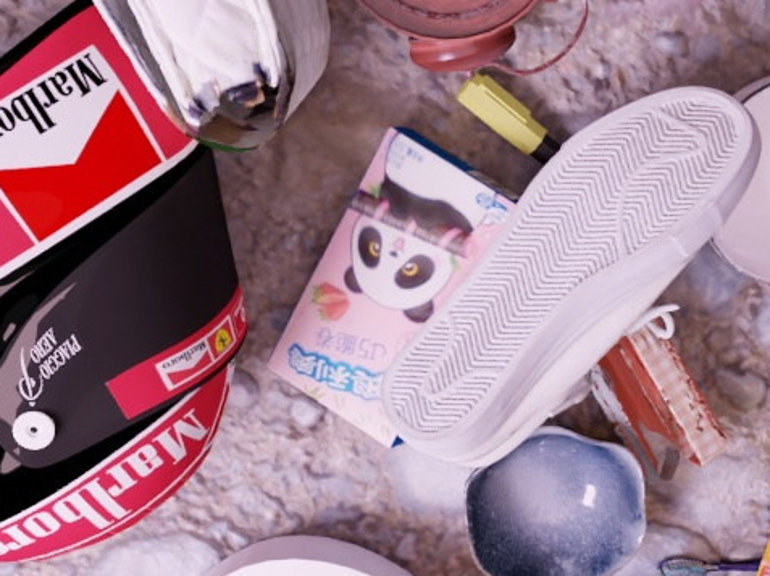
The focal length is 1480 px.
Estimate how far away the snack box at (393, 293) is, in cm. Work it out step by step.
Edge pixels: (456, 157), (328, 410)
True span ≈ 15.5 cm
Apparent span = √((456 - 328)² + (410 - 157)²) = 284 px
Depth = focal length × true span / apparent span = 1480 × 15.5 / 284 = 80.8 cm
